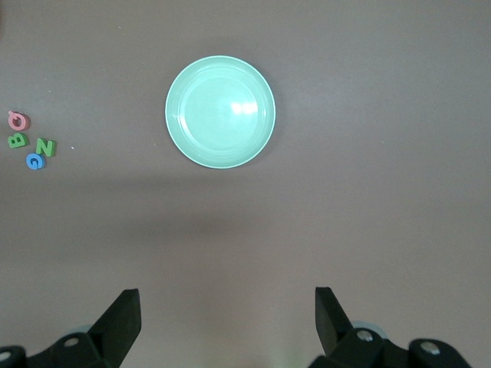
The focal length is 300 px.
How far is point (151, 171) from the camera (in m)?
0.578
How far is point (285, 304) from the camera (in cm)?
62.0
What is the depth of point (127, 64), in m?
0.543
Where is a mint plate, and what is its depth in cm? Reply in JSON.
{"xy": [219, 112], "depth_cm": 55.1}
